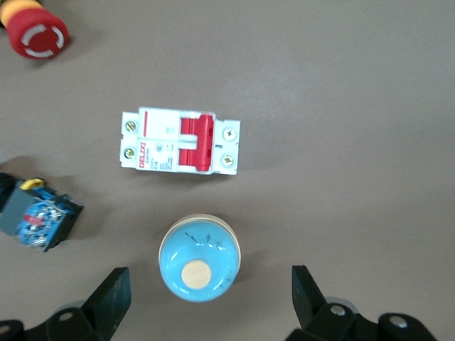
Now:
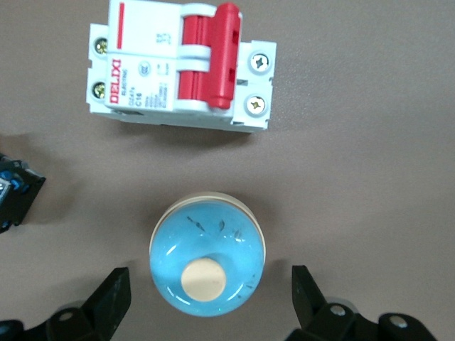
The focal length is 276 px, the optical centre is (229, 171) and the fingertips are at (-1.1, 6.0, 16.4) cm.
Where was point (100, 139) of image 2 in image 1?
[123, 178]
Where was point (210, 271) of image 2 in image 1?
[200, 269]
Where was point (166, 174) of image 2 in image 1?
[169, 202]
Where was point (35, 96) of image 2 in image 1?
[77, 150]
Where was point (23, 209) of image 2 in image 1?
[68, 229]
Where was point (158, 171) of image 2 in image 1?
[164, 200]
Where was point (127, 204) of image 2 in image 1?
[142, 223]
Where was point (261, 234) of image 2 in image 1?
[236, 242]
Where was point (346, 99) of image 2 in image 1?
[296, 146]
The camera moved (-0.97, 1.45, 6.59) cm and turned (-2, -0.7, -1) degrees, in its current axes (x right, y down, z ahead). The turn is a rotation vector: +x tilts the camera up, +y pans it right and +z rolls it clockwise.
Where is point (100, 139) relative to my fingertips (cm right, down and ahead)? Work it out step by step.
Same point in image 1: (123, 178)
Lens distortion: small
Without the rotation = (123, 178) rotated by (2, 0.7, 1) degrees = (127, 167)
Shift in y = 167 - 139 = 28 px
Pixels from centre = 167 - 171 = -4 px
Depth = (focal length * move down - pixels from centre * move ahead) / shift = (276 * 1.45 - (-4) * 6.59) / 28 = (400.2 - (-26.36)) / 28 = 426.56 / 28 = 15.2 cm
Right of the camera = (x - centre x) * depth / focal length = (100 - 229) * 15.2 / 276 = -7.1 cm
Down from the camera = (y - centre y) * depth / focal length = (139 - 171) * 15.2 / 276 = -1.8 cm
From the fingertips = (right, down, depth) - fingertips = (-7.1, -1.8, 15.2) - (-1.1, 6.0, 16.4) = (-6.0, -7.8, -1.2) cm
Between the fingers? no
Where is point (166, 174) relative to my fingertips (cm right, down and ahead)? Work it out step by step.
Same point in image 1: (169, 202)
Lens distortion: small
Without the rotation = (169, 202) rotated by (2, 0.7, 1) degrees = (172, 191)
Shift in y = 191 - 174 = 17 px
Pixels from centre = 191 - 171 = 20 px
Depth = (focal length * move down - pixels from centre * move ahead) / shift = (276 * 1.45 - 20 * 6.59) / 17 = (400.2 - 131.8) / 17 = 268.4 / 17 = 15.8 cm
Right of the camera = (x - centre x) * depth / focal length = (166 - 229) * 15.8 / 276 = -3.6 cm
Down from the camera = (y - centre y) * depth / focal length = (174 - 171) * 15.8 / 276 = 0.2 cm
From the fingertips = (right, down, depth) - fingertips = (-3.6, 0.2, 15.8) - (-1.1, 6.0, 16.4) = (-2.5, -5.8, -0.6) cm
Between the fingers? no
